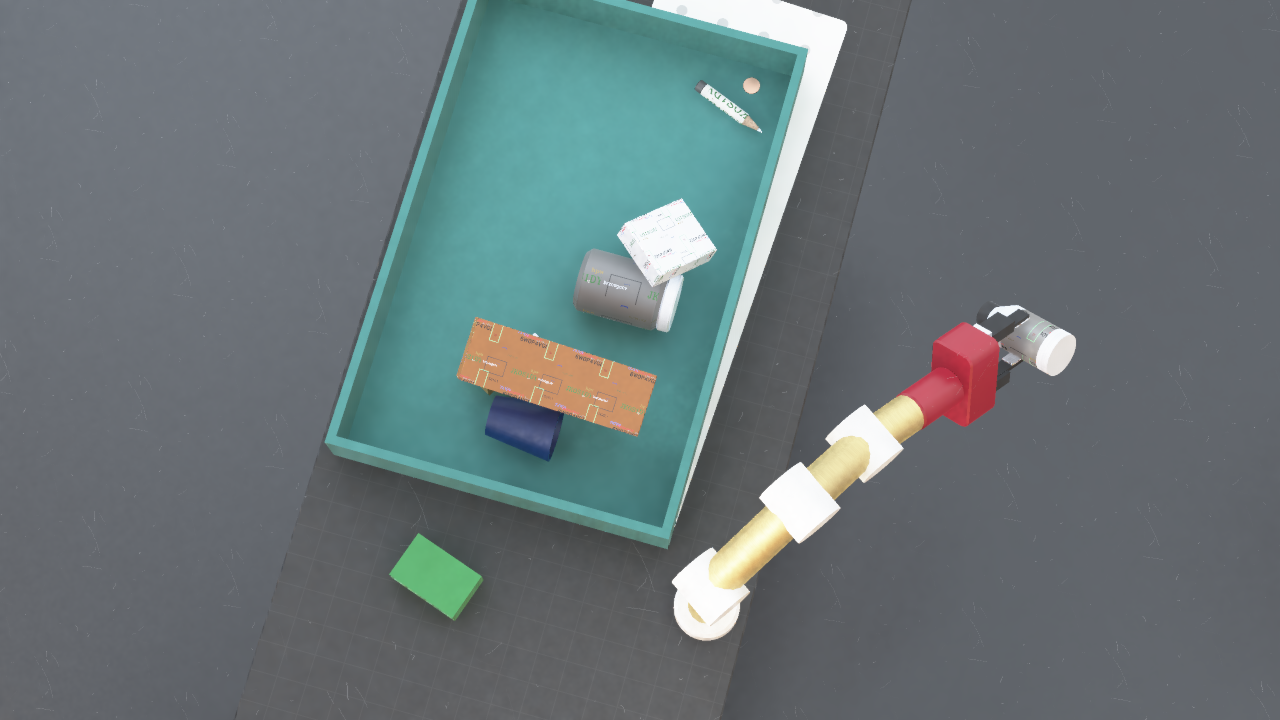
Q: Test: the jar at [624, 292] width greater than 0.05 m? Answer yes or no.
A: yes
Q: Can u tell how long the block at [436, 577] is
Answer in metres. Tell me briefly.
A: My estimate is 0.1 m.
Q: Before the grasp: does the box at [556, 376] fit within a 0.055 m grip aperture? Answer yes or no.
A: no
Q: Does the block at [436, 577] measure less than 0.1 m from side to side? Answer yes or no.
A: yes
